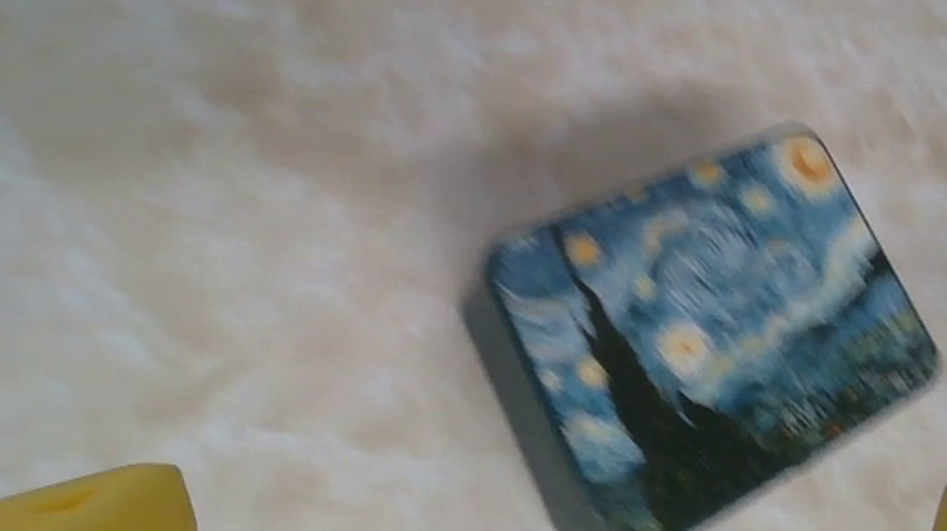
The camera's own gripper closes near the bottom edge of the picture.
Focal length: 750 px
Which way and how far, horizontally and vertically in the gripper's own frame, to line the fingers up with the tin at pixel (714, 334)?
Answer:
6.0cm right, 9.3cm down
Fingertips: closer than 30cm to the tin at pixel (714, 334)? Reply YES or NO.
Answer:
YES
